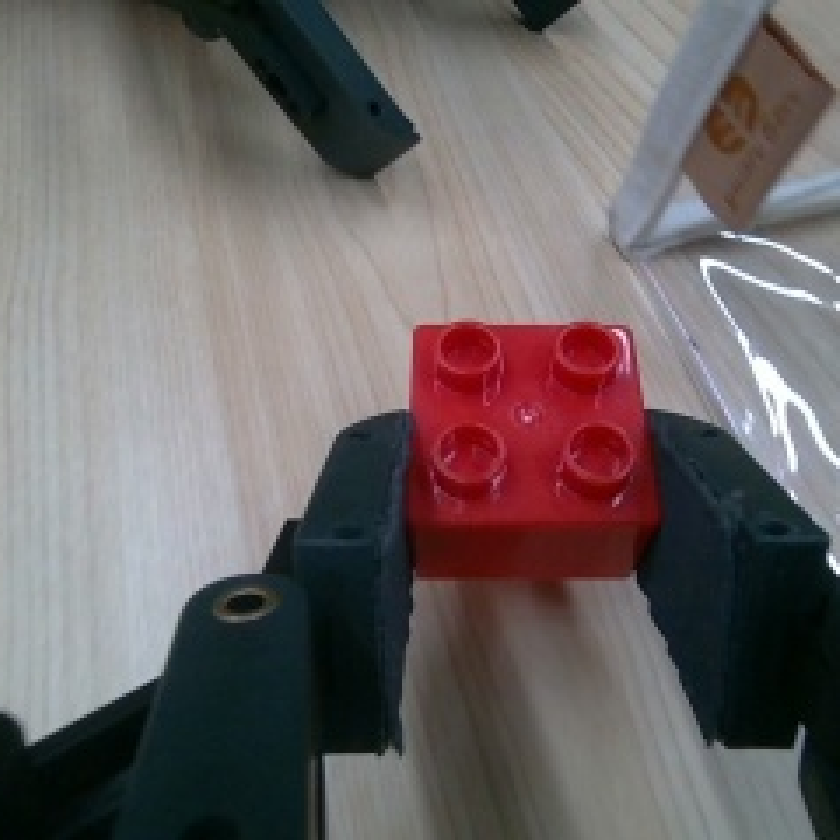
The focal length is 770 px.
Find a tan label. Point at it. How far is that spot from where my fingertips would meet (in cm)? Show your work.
Where the fingertips would meet: at (525, 464), depth ~ 11.2 cm
Tan label: at (778, 96), depth ~ 11.6 cm
Ahead = object depth - fingertip depth = 11.6 - 11.2 = 0.4 cm
Right of the fingertips ~ 3.9 cm
Down from the fingertips ~ -5.6 cm
Straight-line distance = sqrt(ahead**2 + right**2 + down**2) = sqrt(0.4**2 + 3.9**2 + (-5.6)**2) = 6.8 cm
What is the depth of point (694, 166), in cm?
13.8
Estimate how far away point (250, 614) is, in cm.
6.6
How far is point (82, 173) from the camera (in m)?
0.179
